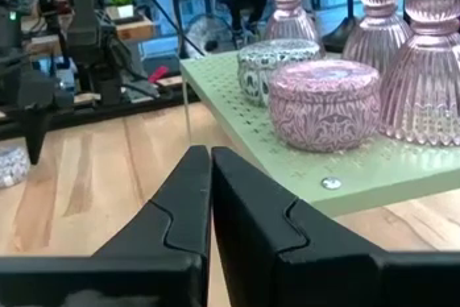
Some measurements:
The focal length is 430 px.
Ignore everything else; how wide is the pink patterned round tin near (324, 91)?
Answer:
2 in.
I want to know how far the pink patterned round tin near (324, 91) is from the camera.
Answer:
9 in.
Estimate the distance from the camera to the lavender holder near (274, 53).
Answer:
12 in.
